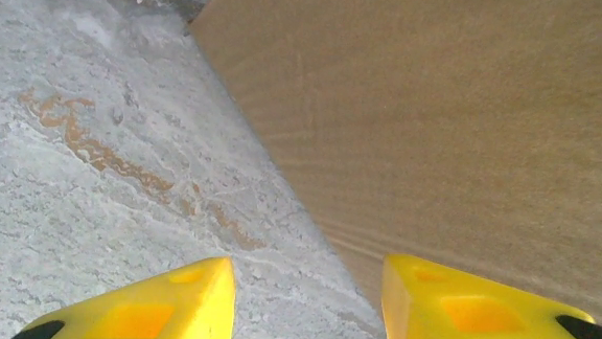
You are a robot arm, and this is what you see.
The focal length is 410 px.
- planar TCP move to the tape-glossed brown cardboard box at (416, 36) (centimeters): right: 2.2 and up: 5.2
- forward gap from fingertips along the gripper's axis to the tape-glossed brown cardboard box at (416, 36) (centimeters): 1.2
